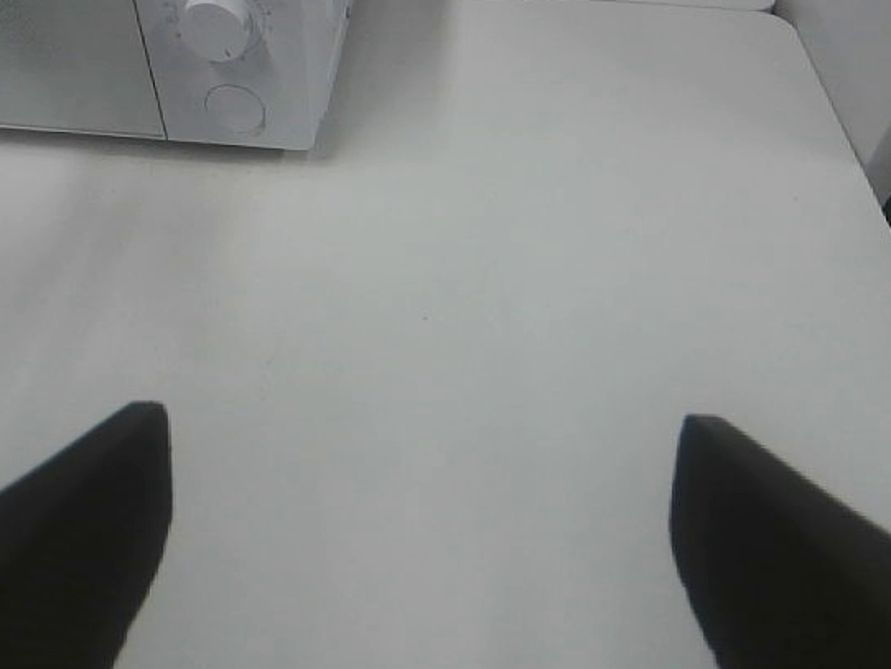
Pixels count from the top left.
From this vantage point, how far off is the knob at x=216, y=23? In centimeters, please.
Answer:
44.0 cm
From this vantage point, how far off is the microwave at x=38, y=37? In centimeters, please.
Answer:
47.0 cm
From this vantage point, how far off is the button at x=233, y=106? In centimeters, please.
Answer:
49.6 cm
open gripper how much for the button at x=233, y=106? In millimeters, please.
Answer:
36 mm
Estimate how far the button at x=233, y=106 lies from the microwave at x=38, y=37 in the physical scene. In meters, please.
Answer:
0.111 m
